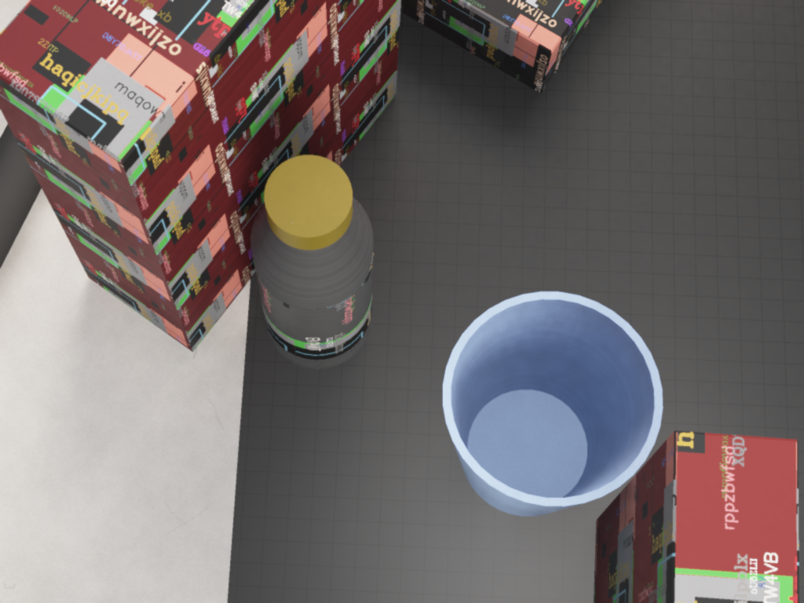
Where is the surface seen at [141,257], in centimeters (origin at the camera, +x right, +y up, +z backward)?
(-9.3, 1.6, -56.5)

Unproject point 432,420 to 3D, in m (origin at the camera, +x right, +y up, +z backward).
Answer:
(0.013, -0.050, -0.660)

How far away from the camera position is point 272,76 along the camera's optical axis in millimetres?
539

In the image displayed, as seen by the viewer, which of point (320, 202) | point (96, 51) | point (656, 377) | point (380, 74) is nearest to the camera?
point (96, 51)

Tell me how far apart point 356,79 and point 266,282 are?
0.104 m

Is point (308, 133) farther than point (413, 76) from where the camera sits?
No

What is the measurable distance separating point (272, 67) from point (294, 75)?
1.02 inches

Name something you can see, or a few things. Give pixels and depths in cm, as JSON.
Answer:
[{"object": "cup", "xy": [550, 403], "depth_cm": 66.0}]

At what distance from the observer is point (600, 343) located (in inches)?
23.55

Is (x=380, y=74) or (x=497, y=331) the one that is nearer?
(x=497, y=331)

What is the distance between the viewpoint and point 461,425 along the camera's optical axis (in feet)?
2.026

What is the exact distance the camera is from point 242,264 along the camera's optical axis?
2.133ft

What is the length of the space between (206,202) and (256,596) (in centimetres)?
17.3

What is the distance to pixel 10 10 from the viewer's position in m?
0.712

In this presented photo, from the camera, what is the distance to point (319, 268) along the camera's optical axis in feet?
1.823

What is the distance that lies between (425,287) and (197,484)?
0.418 ft

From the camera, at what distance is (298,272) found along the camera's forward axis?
55.8cm

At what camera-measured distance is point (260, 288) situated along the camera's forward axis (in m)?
0.602
